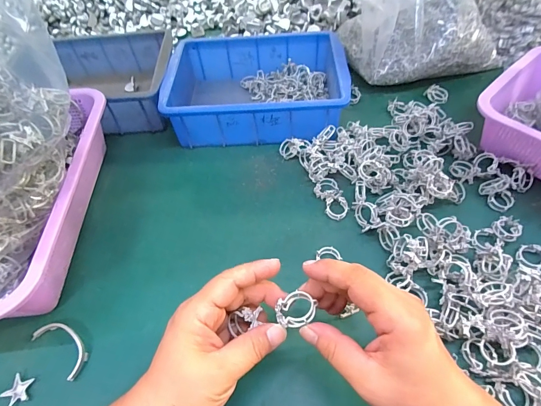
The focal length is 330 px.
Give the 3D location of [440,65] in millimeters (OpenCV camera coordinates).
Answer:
(245, -199, 471)

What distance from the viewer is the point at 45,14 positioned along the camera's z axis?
0.614 metres

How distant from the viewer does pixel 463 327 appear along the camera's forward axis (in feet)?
0.901

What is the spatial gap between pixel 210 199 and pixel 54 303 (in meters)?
0.194

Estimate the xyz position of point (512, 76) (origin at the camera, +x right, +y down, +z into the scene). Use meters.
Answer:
(0.296, -0.154, 0.398)

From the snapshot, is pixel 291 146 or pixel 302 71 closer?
pixel 291 146

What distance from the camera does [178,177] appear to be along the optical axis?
43.7 cm

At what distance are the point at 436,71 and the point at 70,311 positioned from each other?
55.9cm

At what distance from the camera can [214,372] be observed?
209 mm

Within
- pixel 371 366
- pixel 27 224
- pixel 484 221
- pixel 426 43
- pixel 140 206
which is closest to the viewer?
pixel 371 366

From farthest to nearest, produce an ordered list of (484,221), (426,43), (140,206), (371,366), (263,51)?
(263,51) → (426,43) → (140,206) → (484,221) → (371,366)

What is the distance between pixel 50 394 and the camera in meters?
0.288

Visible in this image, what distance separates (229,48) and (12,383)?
1.590ft

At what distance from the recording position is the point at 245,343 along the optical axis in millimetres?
223

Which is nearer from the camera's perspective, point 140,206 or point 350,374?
point 350,374

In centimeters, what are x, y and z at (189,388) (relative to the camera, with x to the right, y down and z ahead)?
(-5.1, 11.7, 20.6)

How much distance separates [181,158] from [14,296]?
0.831 feet

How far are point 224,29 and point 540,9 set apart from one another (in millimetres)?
507

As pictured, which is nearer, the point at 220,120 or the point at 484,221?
the point at 484,221

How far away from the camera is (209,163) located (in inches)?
17.66

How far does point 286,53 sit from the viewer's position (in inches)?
20.20

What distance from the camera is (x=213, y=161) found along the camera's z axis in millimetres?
449

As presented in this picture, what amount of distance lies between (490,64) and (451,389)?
507mm
